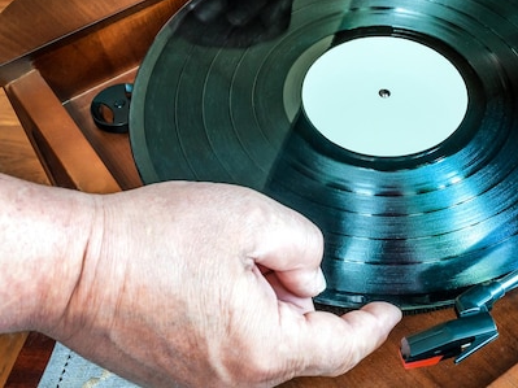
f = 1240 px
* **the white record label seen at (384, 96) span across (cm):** 10.2
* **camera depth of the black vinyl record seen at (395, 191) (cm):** 70.0
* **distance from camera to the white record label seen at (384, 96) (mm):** 769
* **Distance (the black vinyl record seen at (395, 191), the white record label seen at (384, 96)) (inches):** 3.5
